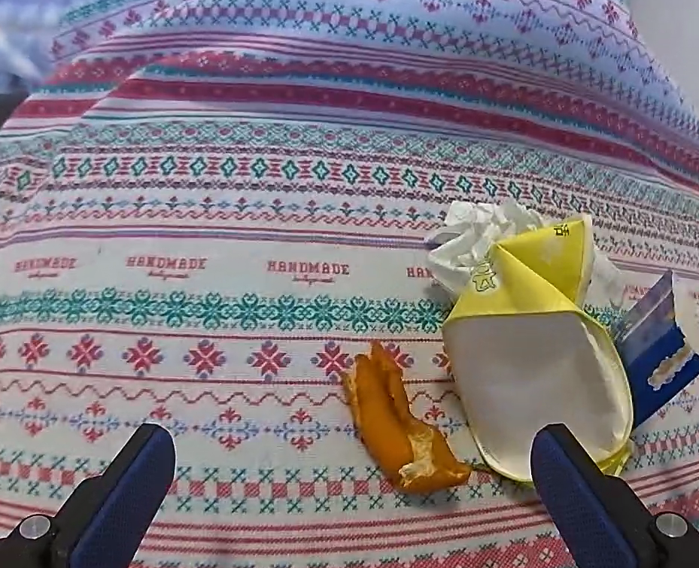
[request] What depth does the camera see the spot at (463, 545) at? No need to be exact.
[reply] 0.17 m
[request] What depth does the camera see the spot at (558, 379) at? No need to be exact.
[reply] 0.15 m
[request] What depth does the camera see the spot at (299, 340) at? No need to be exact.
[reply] 0.21 m
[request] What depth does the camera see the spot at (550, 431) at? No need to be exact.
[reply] 0.10 m
